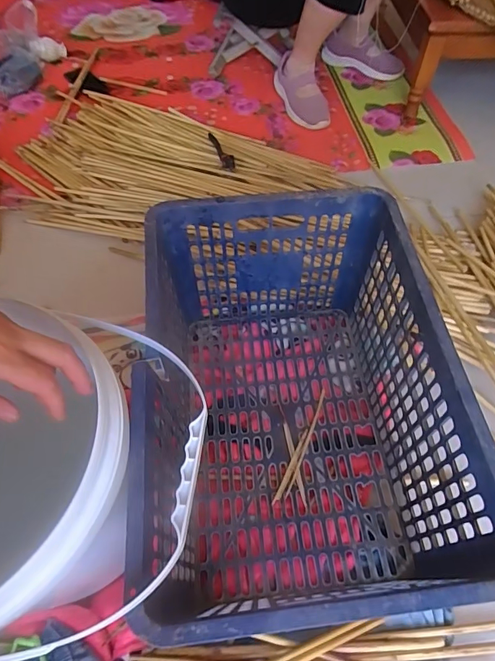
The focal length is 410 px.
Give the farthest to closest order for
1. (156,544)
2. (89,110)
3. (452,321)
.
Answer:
(89,110) → (452,321) → (156,544)

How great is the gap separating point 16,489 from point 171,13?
1.699m

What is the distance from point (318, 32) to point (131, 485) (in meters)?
1.127

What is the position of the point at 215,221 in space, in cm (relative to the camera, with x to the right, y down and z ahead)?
(-4.4, -15.3, 59.6)

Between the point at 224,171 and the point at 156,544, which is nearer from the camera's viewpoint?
the point at 156,544

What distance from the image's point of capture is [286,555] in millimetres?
566

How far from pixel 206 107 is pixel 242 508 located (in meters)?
1.080

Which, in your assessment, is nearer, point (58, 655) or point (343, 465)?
point (58, 655)

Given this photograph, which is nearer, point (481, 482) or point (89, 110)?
point (481, 482)

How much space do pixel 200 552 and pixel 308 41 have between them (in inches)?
46.44

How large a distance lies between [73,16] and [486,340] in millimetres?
1706

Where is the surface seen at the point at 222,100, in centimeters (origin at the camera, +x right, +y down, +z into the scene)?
(-6.8, -65.5, 121.6)

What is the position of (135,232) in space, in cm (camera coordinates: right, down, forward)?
(-24.4, -21.2, 92.4)

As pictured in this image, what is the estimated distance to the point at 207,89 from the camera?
1.245 m

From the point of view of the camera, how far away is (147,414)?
41.2 cm

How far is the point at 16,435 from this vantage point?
50.3cm

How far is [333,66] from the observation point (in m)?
1.318

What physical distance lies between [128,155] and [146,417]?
2.722 ft

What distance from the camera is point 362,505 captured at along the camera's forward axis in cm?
59.9

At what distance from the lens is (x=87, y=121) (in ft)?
3.687

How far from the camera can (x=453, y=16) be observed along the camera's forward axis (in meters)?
0.985

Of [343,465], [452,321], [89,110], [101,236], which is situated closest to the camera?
[343,465]

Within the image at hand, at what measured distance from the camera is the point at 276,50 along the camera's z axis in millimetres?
1283
